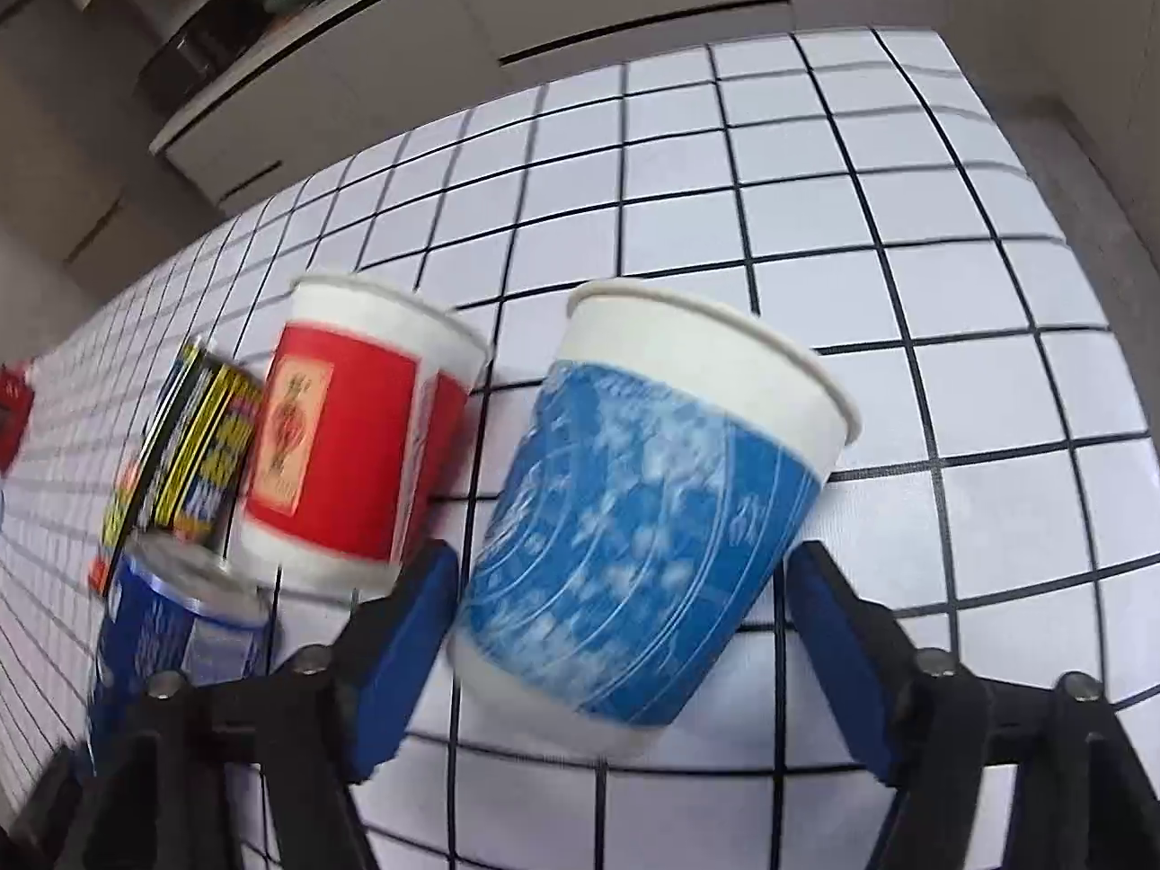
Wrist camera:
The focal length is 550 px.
measured depth of the blue-patterned paper cup @ (x=650, y=530) (millimeters)	96
the blue-patterned paper cup @ (x=650, y=530) breadth (millimeters)	59
